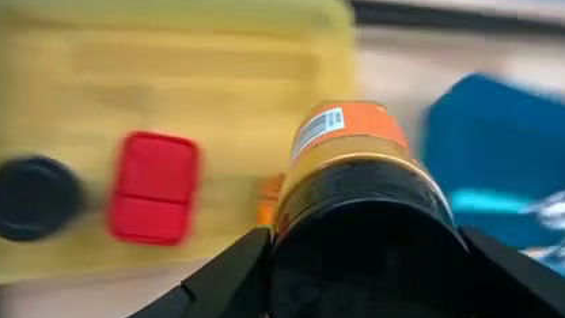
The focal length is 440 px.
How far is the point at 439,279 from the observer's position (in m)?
0.085

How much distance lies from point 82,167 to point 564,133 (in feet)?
1.476

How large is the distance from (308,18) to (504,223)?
27.7 centimetres

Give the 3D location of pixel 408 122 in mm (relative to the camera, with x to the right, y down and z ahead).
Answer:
(120, -34, 411)

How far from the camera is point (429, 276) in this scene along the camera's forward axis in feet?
0.277

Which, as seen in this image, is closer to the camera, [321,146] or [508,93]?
[321,146]

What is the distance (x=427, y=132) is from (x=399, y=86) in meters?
0.052

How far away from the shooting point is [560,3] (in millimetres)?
482

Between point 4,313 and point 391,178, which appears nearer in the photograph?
point 391,178

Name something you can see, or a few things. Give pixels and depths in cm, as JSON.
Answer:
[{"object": "red block", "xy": [155, 185], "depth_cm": 26.7}, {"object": "orange jar", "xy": [352, 178], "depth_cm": 9.2}]

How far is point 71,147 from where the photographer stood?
337 mm

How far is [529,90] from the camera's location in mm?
361

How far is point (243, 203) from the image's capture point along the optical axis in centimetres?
36.2

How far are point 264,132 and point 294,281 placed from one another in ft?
0.952

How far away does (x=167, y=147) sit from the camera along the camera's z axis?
272mm

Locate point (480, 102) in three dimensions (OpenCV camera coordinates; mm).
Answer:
(185, -53, 395)

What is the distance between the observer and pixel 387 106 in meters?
0.407

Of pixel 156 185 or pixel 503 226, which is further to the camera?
pixel 503 226
